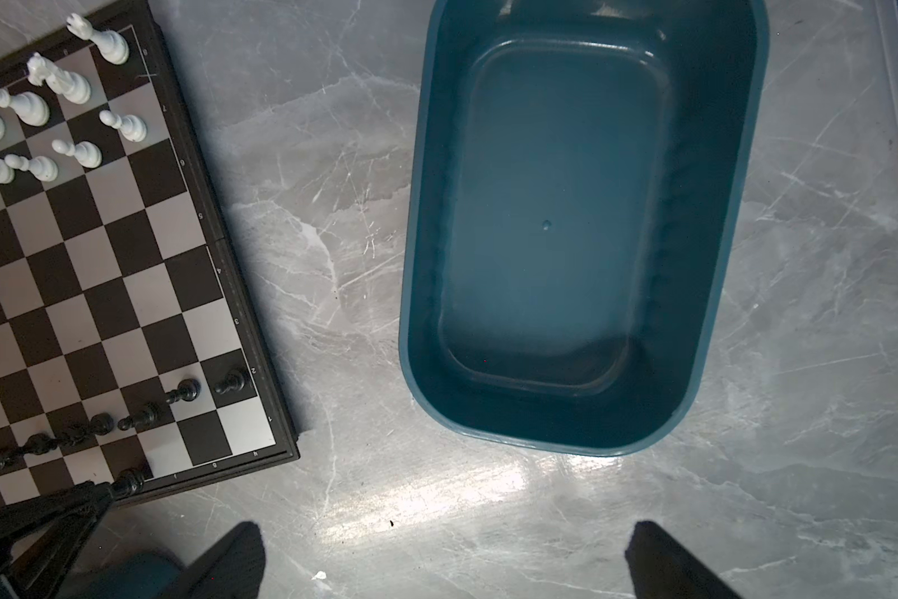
**Question:** Are both of these false from the camera's view: 'the white pawn @ (130, 124) is left of the gripper' and 'the gripper is right of the white pawn @ (130, 124)'?
**Answer:** no

**Question:** Would swinging the camera left bring the board @ (85, 302) closer to the middle of the image?
**Answer:** yes

